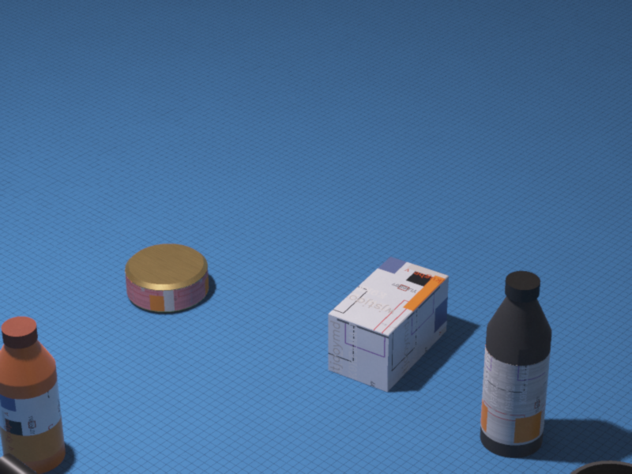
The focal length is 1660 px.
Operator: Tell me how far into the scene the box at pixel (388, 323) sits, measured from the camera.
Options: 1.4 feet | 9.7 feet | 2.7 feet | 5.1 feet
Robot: 5.1 feet
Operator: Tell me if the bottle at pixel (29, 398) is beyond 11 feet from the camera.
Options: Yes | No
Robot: No
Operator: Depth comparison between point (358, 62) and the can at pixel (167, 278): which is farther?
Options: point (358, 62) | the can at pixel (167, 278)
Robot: point (358, 62)
